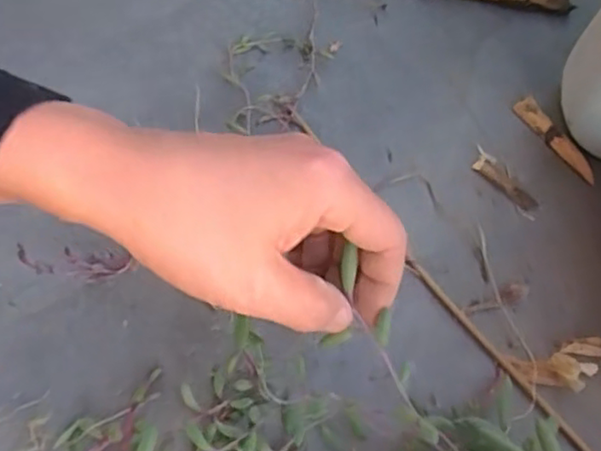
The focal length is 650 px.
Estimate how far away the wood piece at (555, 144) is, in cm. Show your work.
Edges: (519, 100), (594, 183)
Physical span ≈ 7.0 cm
Span in the image = √((594 - 519)² + (183 - 100)²) = 112 px
Depth = focal length × physical span / span in the image = 650 × 7.0 / 112 = 40.6 cm
